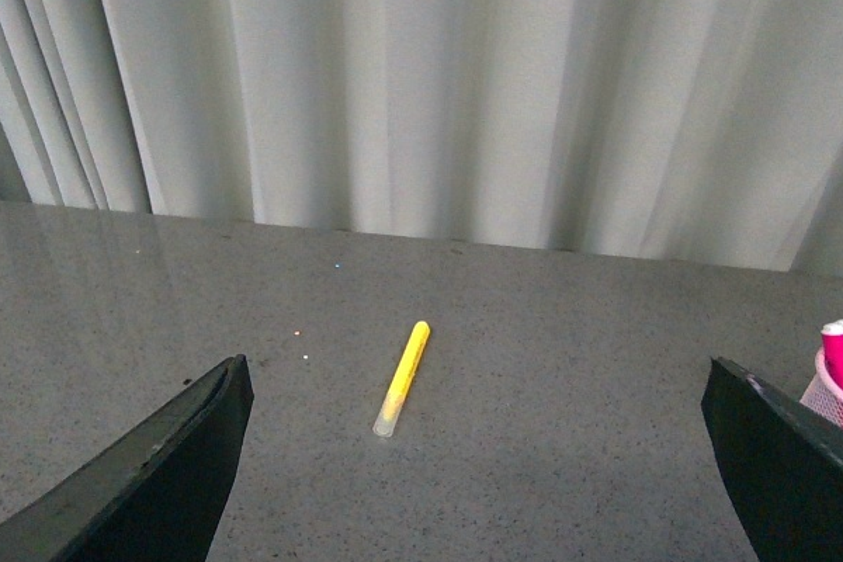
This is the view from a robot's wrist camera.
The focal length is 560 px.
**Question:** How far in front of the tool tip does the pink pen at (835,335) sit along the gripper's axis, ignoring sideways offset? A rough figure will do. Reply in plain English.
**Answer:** 217 millimetres forward.

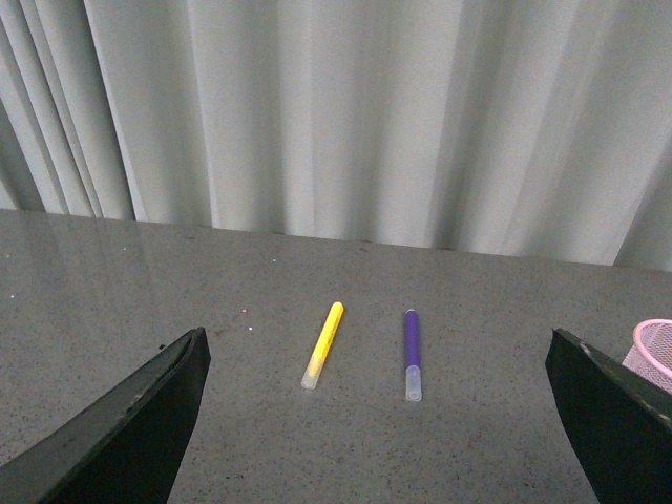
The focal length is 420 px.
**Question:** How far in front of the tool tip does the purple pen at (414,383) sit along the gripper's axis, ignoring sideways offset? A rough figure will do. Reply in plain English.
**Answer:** 229 millimetres forward.

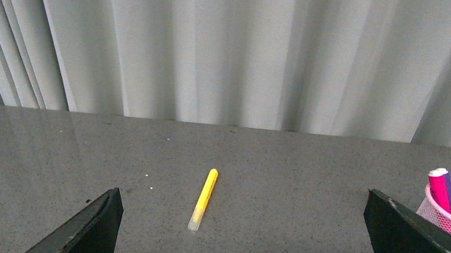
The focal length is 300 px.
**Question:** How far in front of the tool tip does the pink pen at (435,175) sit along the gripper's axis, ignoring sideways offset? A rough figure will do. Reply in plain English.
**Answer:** 217 millimetres forward.

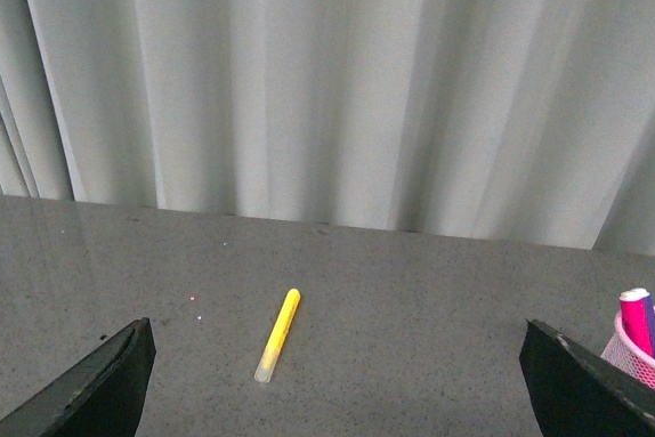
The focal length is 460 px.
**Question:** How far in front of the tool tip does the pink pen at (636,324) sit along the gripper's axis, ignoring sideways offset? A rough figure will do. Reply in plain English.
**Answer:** 209 millimetres forward.

